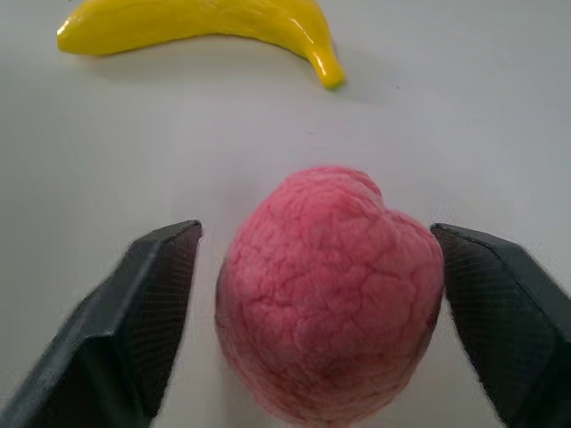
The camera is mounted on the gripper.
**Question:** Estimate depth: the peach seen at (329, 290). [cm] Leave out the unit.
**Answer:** 6.7

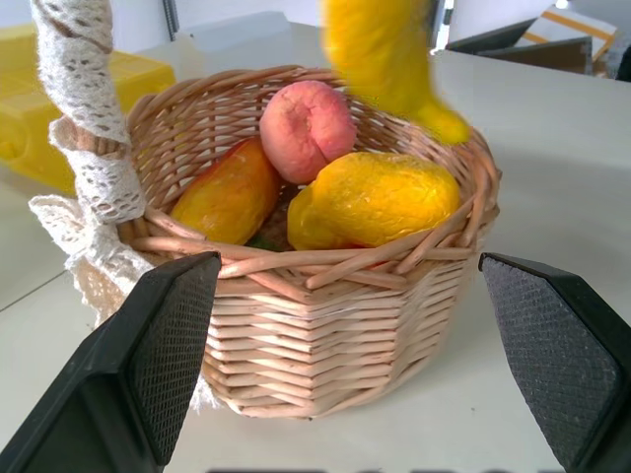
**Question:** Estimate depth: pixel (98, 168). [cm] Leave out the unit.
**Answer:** 12.1

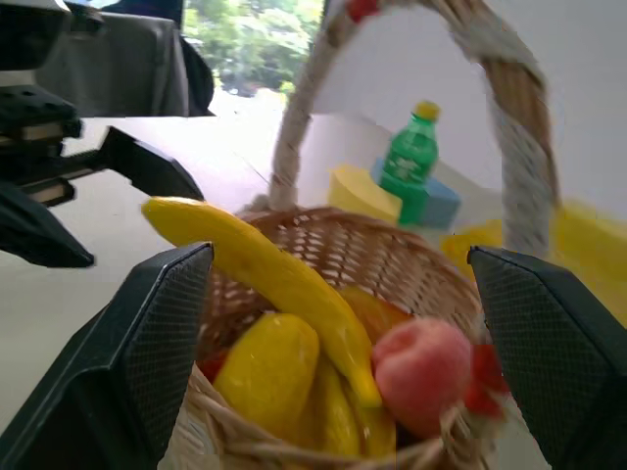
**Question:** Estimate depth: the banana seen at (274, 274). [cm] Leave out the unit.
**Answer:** 22.5

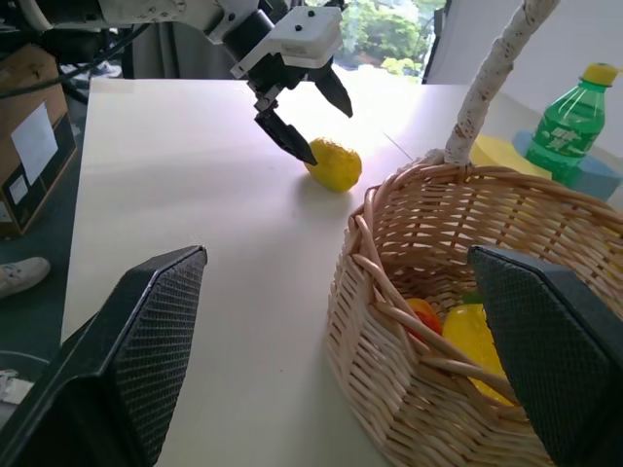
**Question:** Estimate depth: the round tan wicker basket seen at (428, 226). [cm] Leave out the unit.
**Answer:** 29.5

